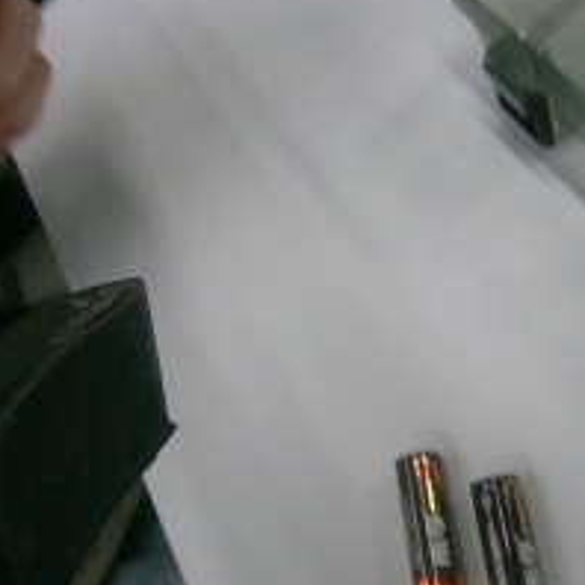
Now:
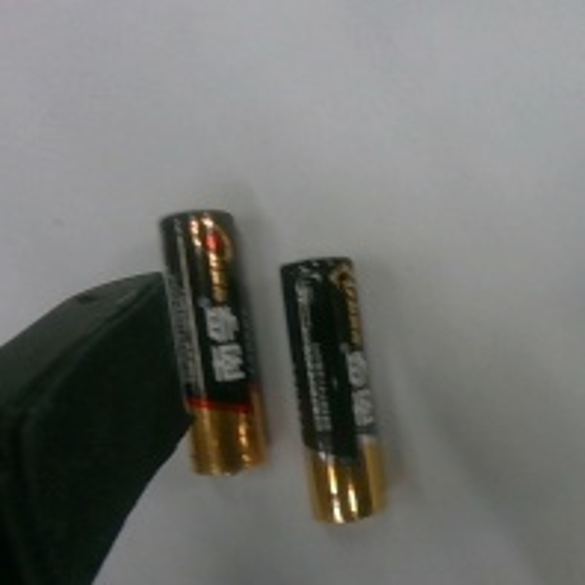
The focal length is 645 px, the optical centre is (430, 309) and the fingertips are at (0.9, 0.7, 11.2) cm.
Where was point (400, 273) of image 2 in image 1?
[553, 479]
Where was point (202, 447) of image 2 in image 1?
out of view
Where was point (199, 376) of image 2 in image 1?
[422, 564]
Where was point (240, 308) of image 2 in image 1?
[447, 515]
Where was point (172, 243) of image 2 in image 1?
[403, 475]
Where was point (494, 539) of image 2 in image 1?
out of view
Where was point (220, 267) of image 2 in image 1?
[432, 488]
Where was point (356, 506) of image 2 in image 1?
out of view
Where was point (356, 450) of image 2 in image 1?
out of view
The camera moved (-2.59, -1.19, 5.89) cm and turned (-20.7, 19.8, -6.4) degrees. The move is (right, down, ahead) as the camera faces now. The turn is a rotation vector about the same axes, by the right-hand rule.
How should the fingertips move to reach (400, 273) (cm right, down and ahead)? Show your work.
Same point in image 1: (553, 479)
Lens distortion: small
Without the rotation = (553, 479) rotated by (20.7, -19.8, 6.4) degrees = (319, 240)
Shift in x = 319 - 400 = -81 px
Pixels from centre = 319 - 430 = -111 px
Depth = (focal length * move right - pixels from centre * move ahead) / shift = (645 * (-2.59) - (-111) * 5.89) / (-81) = (-1670.55 - (-653.79)) / (-81) = -1016.76 / (-81) = 12.6 cm
Right of the camera = (x - centre x) * depth / focal length = (400 - 430) * 12.6 / 645 = -0.6 cm
Down from the camera = (y - centre y) * depth / focal length = (273 - 309) * 12.6 / 645 = -0.7 cm
Offset = (right, down, depth) - fingertips = (-0.6, -0.7, 12.6) - (0.9, 0.7, 11.2) = (-1.5, -1.4, 1.4) cm
Would the fingertips close on that exact spot? no
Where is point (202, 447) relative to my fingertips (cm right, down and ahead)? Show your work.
Same point in image 1: out of view, so can't triangulate
Depth by eye ≈ 11.8 cm
Right of the camera = (x - centre x) * depth / focal length = (202 - 430) * 11.8 / 645 = -4.2 cm
Down from the camera = (y - centre y) * depth / focal length = (447 - 309) * 11.8 / 645 = 2.5 cm
Offset = (right, down, depth) - fingertips = (-4.2, 2.5, 11.8) - (0.9, 0.7, 11.2) = (-5.1, 1.8, 0.6) cm
Would the fingertips close on that exact spot? no
